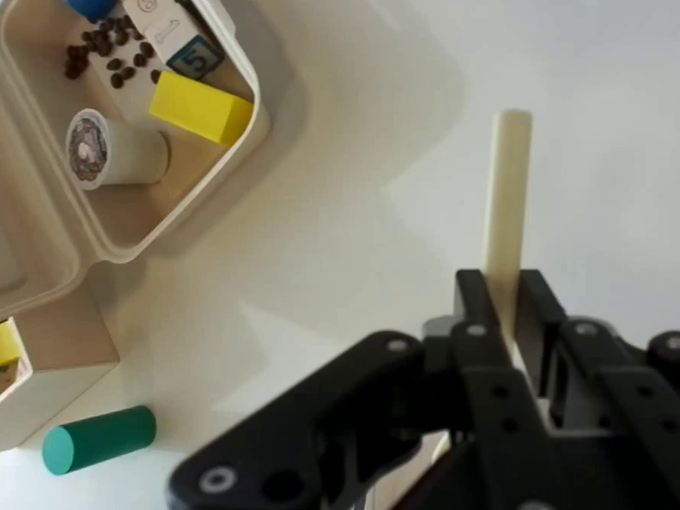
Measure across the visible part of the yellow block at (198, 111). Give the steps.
Physical size ≈ 2.9 cm
Opposite edges: (191, 131), (209, 86)
Apparent size = √((209 - 191)² + (131 - 86)²) = 48 px
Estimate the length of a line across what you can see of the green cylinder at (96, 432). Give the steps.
Physical size ≈ 2.8 cm
Opposite edges: (92, 417), (105, 460)
Apparent size = √((105 - 92)² + (460 - 417)²) = 45 px
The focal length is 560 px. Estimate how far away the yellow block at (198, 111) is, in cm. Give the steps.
Depth = focal length × physical size / apparent size = 560 × 2.9 / 48 = 33.8 cm
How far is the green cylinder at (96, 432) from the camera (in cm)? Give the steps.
Depth = focal length × physical size / apparent size = 560 × 2.8 / 45 = 34.8 cm
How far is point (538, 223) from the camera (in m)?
0.288
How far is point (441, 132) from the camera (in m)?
0.311
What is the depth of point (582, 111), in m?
0.281
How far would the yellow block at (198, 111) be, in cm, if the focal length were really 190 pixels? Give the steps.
Depth = focal length × physical size / apparent size = 190 × 2.9 / 48 = 11.5 cm
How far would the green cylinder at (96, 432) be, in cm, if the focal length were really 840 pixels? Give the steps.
Depth = focal length × physical size / apparent size = 840 × 2.8 / 45 = 52.3 cm
